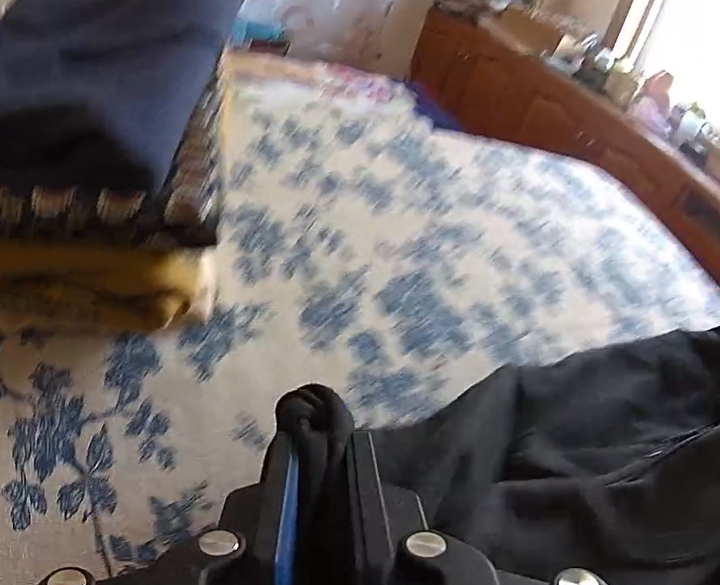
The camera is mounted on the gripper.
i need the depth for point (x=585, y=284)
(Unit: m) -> About 0.322m
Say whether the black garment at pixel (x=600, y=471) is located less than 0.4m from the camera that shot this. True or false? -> True
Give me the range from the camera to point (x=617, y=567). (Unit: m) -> About 0.144m
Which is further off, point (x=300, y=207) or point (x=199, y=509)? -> Point (x=300, y=207)
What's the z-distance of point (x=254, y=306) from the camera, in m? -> About 0.210m
